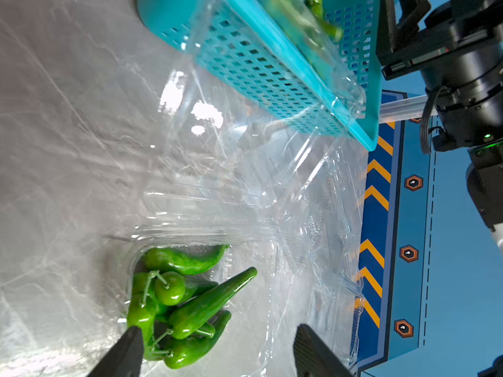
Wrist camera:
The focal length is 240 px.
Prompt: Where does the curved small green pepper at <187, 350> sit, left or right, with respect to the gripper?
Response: My answer: left.

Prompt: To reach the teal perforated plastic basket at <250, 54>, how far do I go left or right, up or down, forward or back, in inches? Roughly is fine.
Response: 1 inch right, 4 inches up and 6 inches forward to get there.

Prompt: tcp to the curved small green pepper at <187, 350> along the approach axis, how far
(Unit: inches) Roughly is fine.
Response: Around 2 inches forward.

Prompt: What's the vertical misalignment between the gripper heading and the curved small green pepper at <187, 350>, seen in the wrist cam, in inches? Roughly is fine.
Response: The curved small green pepper at <187, 350> is 4 inches down.

